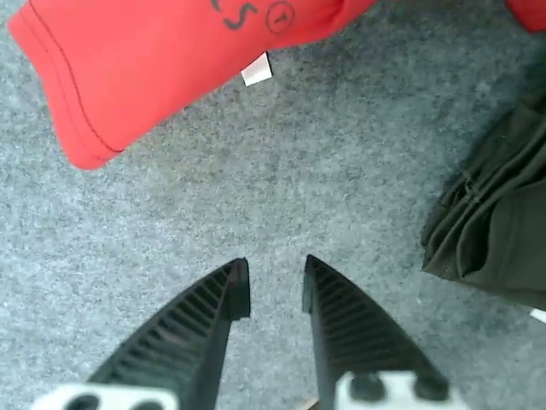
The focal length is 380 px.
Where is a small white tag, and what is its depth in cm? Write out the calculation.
Location: (258, 72)
Endpoints: (241, 75), (269, 64)
Size in pixels = √((269 − 241)² + (75 − 64)²) = 30 px
Actual size ≈ 1.4 cm
Depth = focal length × actual size ÷ size in pixels = 380 × 1.4 ÷ 30 = 17.7 cm
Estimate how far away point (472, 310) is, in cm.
23.8
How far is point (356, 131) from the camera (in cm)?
20.2
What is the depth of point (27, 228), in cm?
22.0
